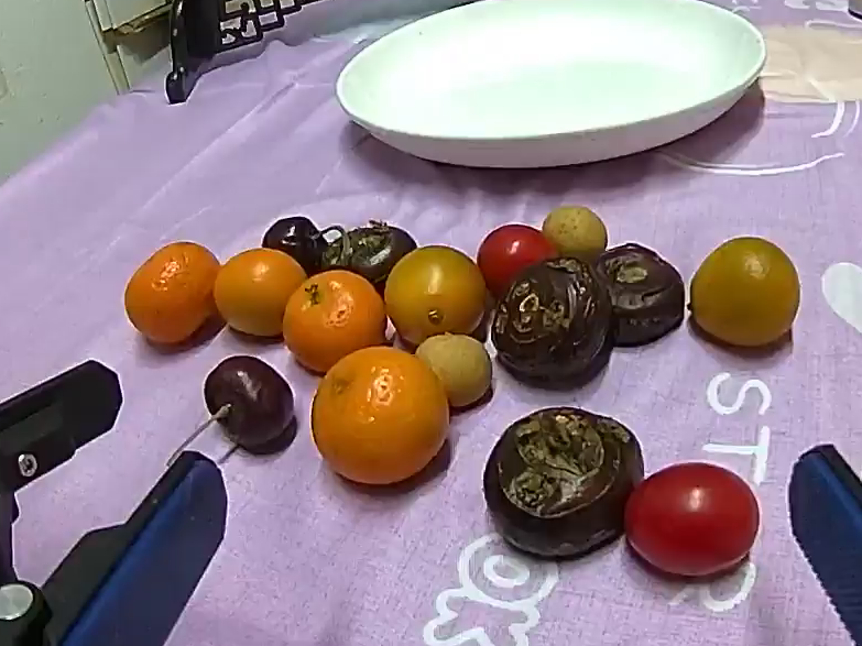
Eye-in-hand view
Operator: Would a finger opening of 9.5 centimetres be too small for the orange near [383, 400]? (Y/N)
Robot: N
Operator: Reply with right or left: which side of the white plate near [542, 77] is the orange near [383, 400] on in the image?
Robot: left
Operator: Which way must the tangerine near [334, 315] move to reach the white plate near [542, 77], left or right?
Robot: right
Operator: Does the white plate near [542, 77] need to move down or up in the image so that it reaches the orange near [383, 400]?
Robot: down
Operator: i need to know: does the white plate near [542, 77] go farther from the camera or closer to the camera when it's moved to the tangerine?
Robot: closer
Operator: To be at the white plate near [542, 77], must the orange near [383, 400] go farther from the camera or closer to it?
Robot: farther
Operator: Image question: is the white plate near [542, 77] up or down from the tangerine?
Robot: up
